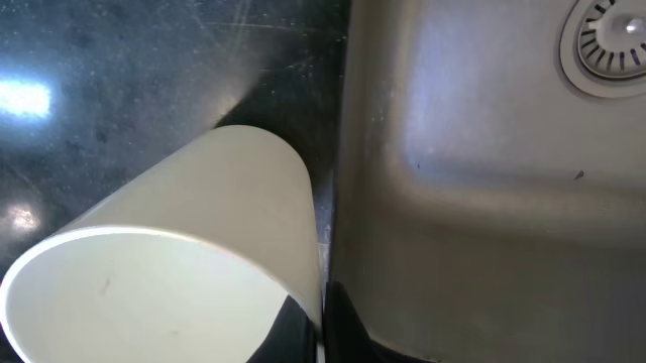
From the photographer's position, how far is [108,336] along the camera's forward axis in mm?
107

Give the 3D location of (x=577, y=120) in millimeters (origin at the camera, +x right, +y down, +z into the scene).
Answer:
(97, -24, 124)

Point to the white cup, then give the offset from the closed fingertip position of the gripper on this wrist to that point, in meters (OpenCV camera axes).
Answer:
[183,282], offset (-0.055, 0.008, 0.030)

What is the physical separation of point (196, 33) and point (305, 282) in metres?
0.10

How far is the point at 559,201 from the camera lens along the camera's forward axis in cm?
14.3

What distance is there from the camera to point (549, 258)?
15.7 centimetres

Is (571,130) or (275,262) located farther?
(571,130)

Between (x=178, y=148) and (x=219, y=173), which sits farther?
(x=178, y=148)

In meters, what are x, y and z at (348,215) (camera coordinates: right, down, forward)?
(0.013, 0.015, 0.159)

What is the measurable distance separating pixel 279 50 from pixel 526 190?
11.9 centimetres

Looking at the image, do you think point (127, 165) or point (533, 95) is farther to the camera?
point (127, 165)

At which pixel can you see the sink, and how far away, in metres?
[474, 162], 0.140 metres

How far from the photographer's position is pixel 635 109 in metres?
0.12

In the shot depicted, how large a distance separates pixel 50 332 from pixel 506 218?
0.17 m

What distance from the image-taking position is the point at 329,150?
0.14 meters

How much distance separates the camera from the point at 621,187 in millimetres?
136

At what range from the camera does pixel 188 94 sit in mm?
138

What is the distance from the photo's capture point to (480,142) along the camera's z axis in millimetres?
135

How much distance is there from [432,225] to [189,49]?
0.13 m
